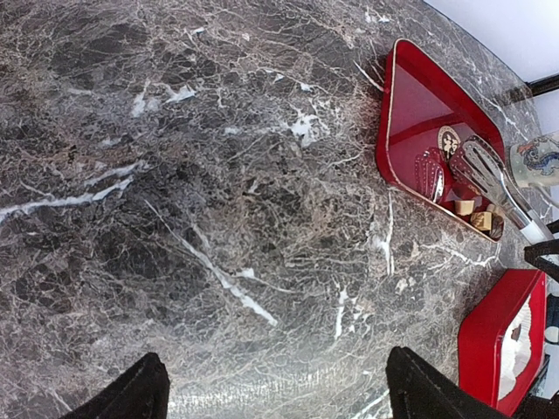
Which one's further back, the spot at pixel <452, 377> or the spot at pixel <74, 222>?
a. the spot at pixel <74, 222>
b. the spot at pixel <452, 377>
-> b.
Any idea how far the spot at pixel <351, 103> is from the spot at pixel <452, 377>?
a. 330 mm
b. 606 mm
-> a.
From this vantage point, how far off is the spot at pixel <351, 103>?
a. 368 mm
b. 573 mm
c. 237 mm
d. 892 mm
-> c.
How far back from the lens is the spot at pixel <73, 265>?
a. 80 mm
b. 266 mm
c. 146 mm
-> c.
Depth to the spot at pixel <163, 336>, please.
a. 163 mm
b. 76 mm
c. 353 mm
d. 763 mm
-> a.
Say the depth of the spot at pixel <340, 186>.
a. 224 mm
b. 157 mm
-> a.
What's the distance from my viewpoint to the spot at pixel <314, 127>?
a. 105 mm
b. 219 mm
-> b.
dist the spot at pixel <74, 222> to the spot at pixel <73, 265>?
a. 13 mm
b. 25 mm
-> b.
